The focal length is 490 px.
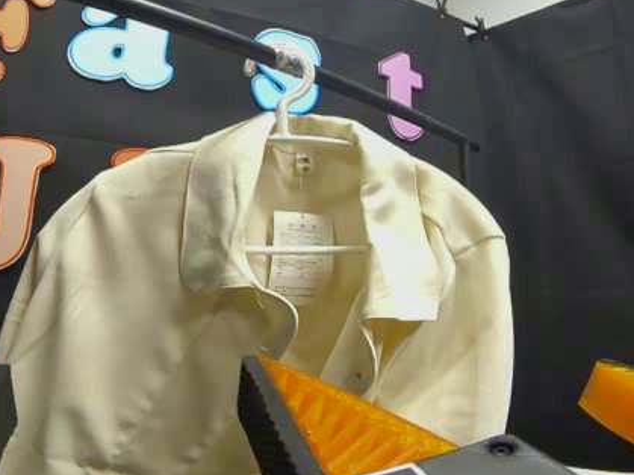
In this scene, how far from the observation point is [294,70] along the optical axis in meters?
0.376

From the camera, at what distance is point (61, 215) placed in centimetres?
34.1

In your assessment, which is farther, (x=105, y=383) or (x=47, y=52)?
(x=47, y=52)

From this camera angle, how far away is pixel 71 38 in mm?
778

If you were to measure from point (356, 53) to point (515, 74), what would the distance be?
53.8 cm

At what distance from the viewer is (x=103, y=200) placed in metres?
0.350

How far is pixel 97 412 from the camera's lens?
29.5 centimetres

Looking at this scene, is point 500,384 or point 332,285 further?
point 332,285

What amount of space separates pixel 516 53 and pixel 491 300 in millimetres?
1253

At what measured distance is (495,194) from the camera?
1271 mm

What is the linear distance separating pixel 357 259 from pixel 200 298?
11.9 cm

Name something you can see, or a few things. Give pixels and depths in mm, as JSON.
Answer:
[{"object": "cream shirt", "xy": [220, 351], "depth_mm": 335}]

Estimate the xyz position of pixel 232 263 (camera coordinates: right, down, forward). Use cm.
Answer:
(-5.5, 2.0, 31.8)

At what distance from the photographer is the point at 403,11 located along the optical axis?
1.231m

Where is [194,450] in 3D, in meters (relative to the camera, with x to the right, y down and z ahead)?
(-0.072, 0.180, 0.321)

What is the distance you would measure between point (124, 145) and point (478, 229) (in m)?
0.721

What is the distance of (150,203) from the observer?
1.160 feet

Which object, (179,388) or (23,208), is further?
(23,208)
